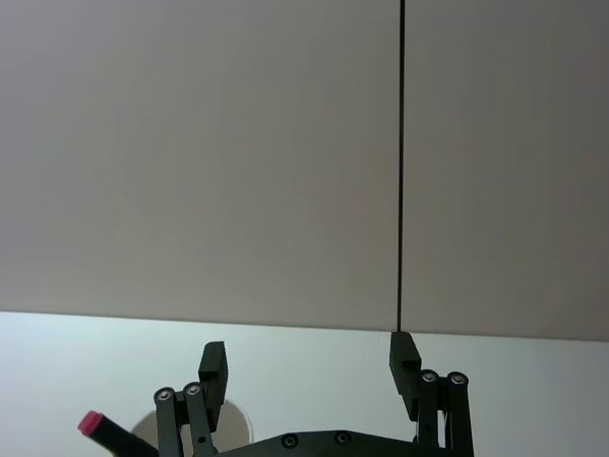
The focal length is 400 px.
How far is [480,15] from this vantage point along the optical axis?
340mm

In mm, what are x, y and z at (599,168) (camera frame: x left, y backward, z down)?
(-274, -372, -56)

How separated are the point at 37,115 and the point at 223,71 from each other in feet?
0.776

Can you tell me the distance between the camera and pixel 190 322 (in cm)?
55.6

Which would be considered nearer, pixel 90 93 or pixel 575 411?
pixel 575 411

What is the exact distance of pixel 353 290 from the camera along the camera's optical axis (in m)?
0.488

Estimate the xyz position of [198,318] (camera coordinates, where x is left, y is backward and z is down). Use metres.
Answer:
(0.147, -0.552, 0.124)

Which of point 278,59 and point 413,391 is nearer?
point 413,391

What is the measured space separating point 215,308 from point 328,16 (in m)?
0.378

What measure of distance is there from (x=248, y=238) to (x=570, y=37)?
0.367 metres

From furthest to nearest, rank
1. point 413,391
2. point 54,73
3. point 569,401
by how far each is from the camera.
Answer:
point 54,73 > point 569,401 > point 413,391

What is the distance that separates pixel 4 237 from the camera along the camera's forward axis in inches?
21.55

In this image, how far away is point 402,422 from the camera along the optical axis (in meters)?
0.383

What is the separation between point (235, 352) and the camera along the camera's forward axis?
48.9 cm

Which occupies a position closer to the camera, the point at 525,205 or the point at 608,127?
the point at 608,127

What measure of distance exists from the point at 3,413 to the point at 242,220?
33.6cm

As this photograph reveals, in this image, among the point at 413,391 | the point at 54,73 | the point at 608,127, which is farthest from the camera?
the point at 54,73

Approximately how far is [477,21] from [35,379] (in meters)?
0.605

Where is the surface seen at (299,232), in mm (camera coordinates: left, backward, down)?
(6, -466, 5)

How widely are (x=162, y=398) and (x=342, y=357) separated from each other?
350 millimetres

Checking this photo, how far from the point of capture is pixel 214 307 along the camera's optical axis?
540mm

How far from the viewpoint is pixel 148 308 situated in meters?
0.562

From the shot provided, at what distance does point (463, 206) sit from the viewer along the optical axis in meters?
0.416
